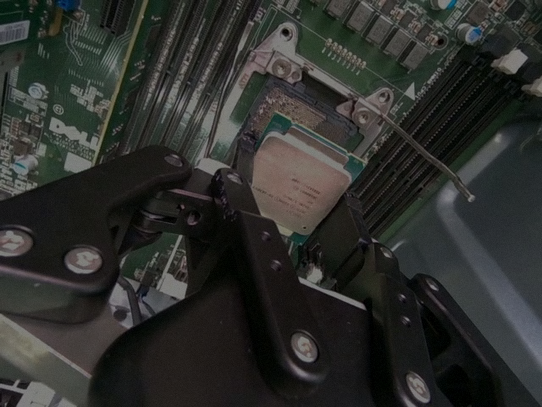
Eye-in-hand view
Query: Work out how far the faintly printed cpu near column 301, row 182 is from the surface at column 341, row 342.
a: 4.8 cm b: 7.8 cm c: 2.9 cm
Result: b
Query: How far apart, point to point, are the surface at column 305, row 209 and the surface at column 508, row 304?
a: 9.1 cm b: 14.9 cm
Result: a
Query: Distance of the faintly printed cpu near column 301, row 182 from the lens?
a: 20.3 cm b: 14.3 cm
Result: b
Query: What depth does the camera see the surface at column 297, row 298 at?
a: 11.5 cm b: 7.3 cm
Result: b
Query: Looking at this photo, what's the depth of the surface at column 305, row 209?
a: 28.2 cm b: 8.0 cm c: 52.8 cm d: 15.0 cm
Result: d
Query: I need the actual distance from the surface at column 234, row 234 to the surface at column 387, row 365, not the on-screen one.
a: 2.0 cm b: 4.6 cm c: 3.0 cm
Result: b
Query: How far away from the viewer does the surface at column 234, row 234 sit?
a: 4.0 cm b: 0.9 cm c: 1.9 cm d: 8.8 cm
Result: d
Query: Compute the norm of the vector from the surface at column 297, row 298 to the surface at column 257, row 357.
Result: 1.5 cm
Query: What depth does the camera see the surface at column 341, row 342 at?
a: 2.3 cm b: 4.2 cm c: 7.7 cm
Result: c
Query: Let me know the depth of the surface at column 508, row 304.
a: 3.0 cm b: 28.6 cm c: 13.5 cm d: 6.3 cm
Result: c
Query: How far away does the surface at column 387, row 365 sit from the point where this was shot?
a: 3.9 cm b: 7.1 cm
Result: b
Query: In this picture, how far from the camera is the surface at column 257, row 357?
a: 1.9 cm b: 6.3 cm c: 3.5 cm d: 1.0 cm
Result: b
